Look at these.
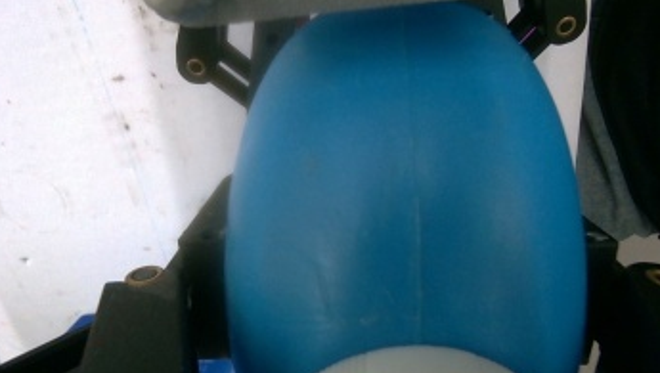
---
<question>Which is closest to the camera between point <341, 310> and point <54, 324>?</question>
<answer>point <341, 310></answer>
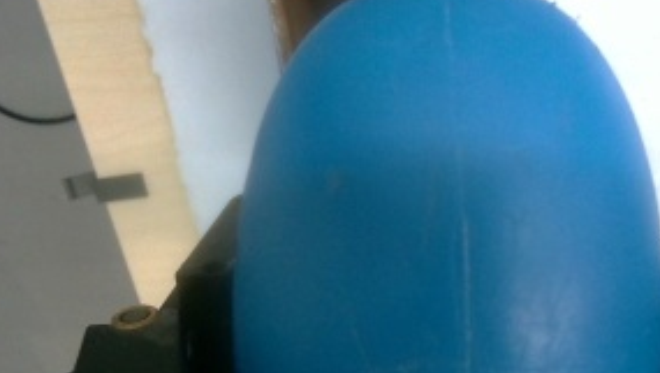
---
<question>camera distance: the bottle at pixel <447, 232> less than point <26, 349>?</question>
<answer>Yes.</answer>
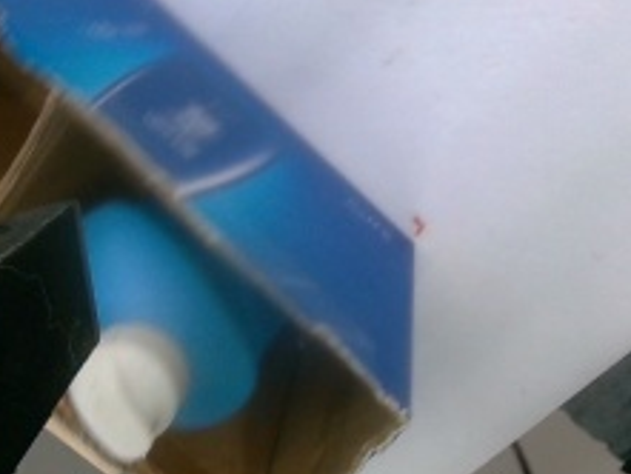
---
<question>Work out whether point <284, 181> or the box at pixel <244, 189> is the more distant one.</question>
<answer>point <284, 181></answer>
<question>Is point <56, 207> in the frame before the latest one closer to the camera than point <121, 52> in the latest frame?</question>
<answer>No.</answer>
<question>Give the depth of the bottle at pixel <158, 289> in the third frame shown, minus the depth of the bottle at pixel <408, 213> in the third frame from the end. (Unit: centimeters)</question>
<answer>13.6</answer>
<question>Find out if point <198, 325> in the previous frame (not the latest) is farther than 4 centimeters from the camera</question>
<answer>Yes.</answer>
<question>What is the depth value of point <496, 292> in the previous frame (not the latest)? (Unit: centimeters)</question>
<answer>6.0</answer>
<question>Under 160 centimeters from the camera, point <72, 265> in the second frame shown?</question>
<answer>Yes.</answer>
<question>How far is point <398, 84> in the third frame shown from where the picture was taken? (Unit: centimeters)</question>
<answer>32.7</answer>
